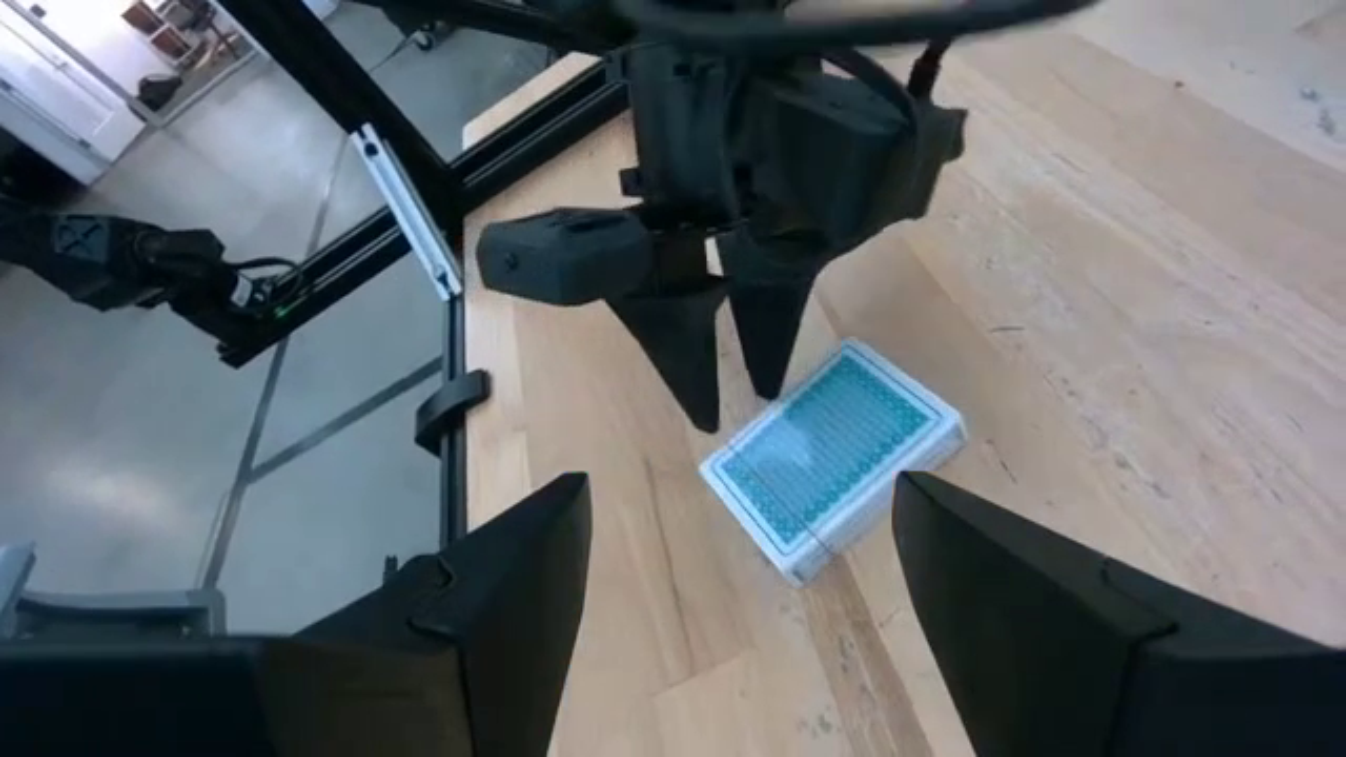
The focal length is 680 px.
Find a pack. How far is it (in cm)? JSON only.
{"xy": [829, 457], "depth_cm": 27.3}
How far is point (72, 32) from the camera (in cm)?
433.6
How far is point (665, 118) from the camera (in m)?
0.223
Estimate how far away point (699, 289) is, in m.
0.237
